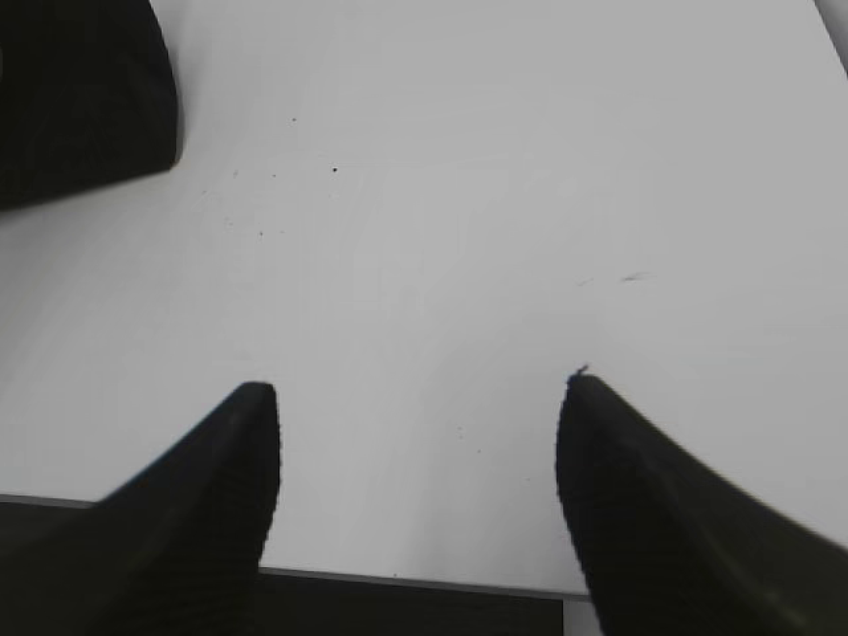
[INFO] sideways alignment to the bag located at (80, 93): left 0.20 m
[INFO] Image vertical correction to aim the gripper at the bag located at (80, 93): up
